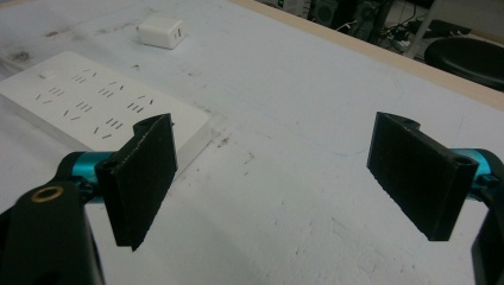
1. hey which is further back, the power strip or the white plug adapter at (162, 31)
[A] the power strip [B] the white plug adapter
[B]
2. Would you mind estimating how wide the white plug adapter at (162, 31) is?
[A] 4 cm [B] 9 cm [C] 21 cm
[A]
